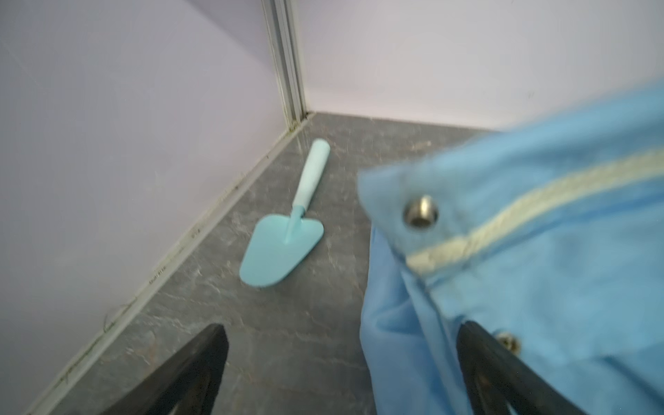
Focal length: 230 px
Query: Depth reading at point [189, 326]?
Result: The range from the camera to point [189, 326] is 20.0 cm.
Query: What depth does the camera see point [412, 94] at?
Result: The estimated depth of point [412, 94] from the camera is 40.7 cm.
Query: Find how much deeper point [513, 18] is than point [341, 232] in this image.
Result: Taking point [341, 232] as the reference, point [513, 18] is farther away by 5.3 cm.
Query: Tell me if point [373, 288] is farther away than point [159, 209]. Write 1 for yes and 0 for no.
Result: 0
Query: Quick one: depth of point [144, 108]?
Result: Seen from the camera, point [144, 108] lies at a depth of 24.7 cm.
